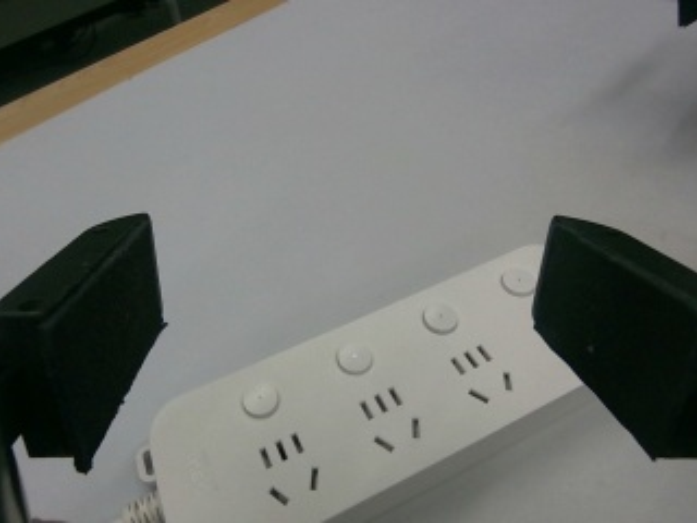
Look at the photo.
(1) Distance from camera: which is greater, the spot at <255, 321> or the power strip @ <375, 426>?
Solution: The spot at <255, 321> is further away.
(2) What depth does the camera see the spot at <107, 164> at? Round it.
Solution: Close to 0.34 m.
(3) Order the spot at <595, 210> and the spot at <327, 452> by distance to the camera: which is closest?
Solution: It's the spot at <327, 452>.
